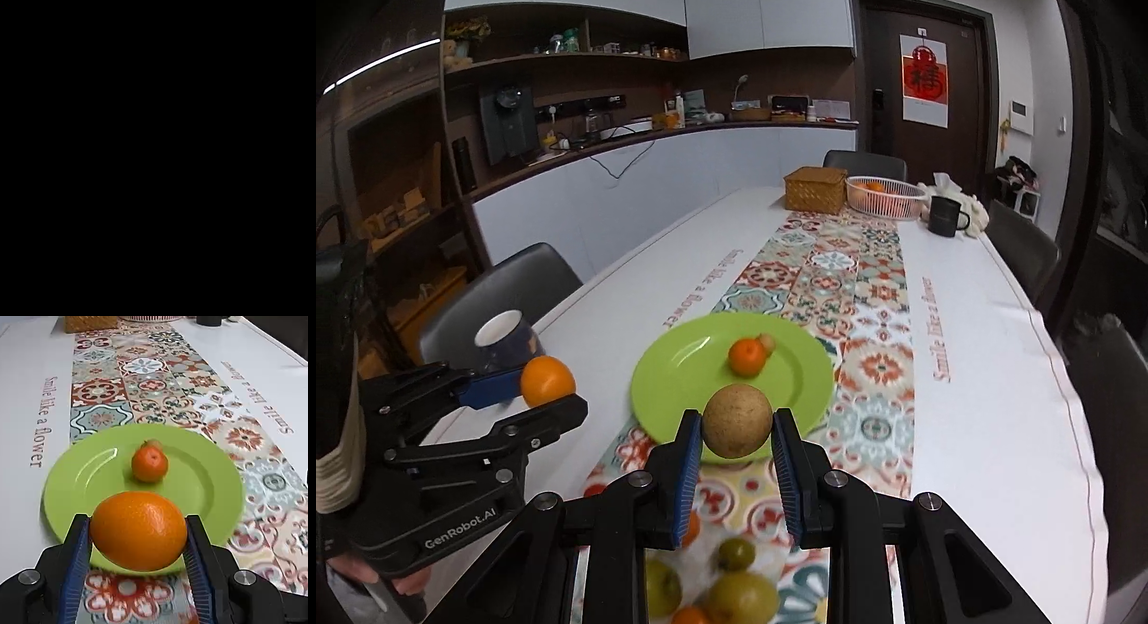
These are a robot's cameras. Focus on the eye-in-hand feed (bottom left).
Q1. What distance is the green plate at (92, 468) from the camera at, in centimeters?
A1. 35.2 cm, roughly.

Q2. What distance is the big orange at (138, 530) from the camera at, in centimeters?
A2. 9.9 cm, roughly.

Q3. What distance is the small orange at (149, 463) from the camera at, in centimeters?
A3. 31.8 cm, roughly.

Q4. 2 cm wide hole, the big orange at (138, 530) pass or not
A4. no

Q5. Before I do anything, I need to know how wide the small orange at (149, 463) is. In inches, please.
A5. Just about 1.6 in.

